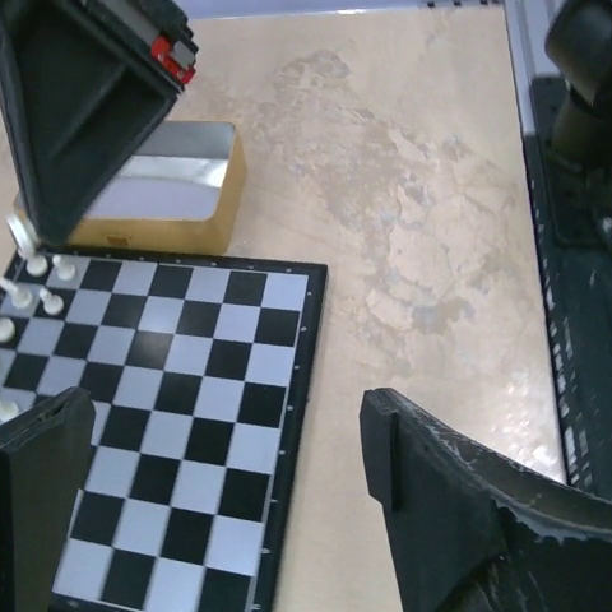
Forward distance along the gripper's axis, fingertips to the board at (188,380), in centimeters? 15.6
How far ahead along the tool axis is the gold box at (162,191) from the TCP, in centimeters? 35.8
Would lining up on the gold box at (162,191) mean heading right? Return a boolean. false
